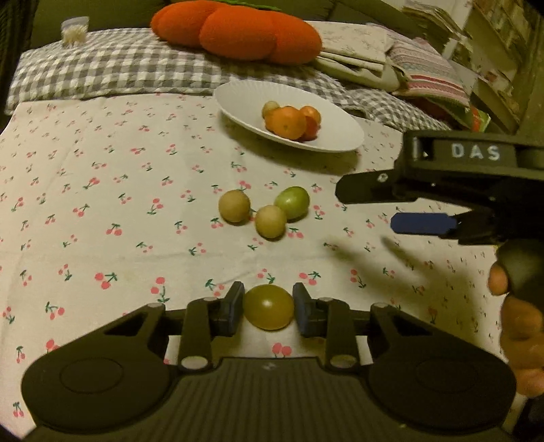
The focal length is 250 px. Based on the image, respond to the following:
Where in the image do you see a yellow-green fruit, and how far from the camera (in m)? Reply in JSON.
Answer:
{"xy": [268, 307], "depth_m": 0.145}

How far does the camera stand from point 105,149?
0.765ft

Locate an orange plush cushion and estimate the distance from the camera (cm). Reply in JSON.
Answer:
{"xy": [237, 30], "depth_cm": 31.3}

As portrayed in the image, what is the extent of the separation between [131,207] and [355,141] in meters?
0.272

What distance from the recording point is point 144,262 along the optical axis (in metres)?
0.165

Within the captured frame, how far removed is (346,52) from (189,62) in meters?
0.426

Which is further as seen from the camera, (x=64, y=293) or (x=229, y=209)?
(x=229, y=209)

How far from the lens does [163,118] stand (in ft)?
0.950

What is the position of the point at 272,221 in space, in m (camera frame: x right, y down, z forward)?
(0.003, -0.005, 0.198)

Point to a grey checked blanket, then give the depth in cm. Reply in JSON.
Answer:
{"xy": [101, 71], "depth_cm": 28.5}

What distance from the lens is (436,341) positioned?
0.199ft

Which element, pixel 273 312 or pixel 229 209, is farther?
pixel 229 209

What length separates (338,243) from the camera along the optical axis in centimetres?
22.5

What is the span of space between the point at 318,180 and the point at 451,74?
74.9 centimetres

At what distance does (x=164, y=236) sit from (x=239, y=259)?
6.1 cm

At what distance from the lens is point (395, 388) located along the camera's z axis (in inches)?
1.81

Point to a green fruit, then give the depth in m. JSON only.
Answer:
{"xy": [292, 202], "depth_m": 0.218}

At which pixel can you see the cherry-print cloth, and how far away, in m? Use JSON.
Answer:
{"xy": [101, 190], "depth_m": 0.195}

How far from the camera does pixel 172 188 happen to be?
0.712 ft

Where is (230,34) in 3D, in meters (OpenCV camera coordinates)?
(-0.061, -0.311, 0.314)

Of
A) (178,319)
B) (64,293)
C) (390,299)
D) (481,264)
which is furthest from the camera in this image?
(481,264)

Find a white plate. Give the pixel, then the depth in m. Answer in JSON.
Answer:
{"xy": [237, 99], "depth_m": 0.328}

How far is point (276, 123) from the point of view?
282 millimetres
